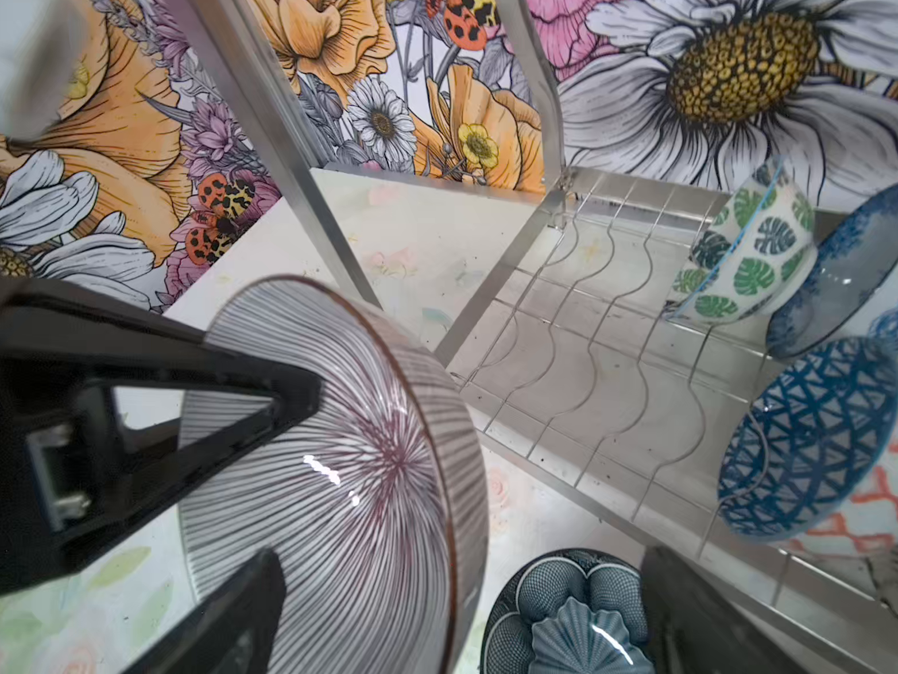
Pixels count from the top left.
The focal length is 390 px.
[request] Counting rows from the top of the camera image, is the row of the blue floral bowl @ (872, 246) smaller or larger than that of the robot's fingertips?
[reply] The row number is smaller for the blue floral bowl @ (872, 246).
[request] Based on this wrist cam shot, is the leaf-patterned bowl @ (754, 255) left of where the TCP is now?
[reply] no
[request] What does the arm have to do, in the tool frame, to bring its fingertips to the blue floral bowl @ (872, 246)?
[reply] In the tool frame, the offset from the fingertips to the blue floral bowl @ (872, 246) is 29.0 centimeters to the right, 2.7 centimeters up and 20.6 centimeters forward.
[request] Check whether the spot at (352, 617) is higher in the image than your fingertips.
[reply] No.
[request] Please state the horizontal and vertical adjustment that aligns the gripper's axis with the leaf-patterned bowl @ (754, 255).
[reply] You'd move 18.3 centimeters to the right and 2.9 centimeters up.
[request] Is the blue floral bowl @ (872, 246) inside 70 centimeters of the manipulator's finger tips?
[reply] yes
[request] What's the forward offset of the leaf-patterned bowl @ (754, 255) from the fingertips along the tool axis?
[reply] 17.2 centimeters in the pointing direction.
